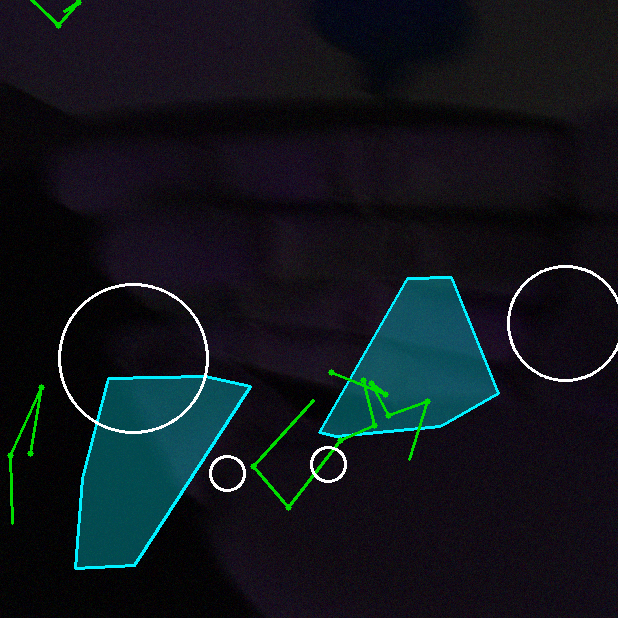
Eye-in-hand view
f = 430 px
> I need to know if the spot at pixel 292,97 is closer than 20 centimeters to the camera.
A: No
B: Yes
A
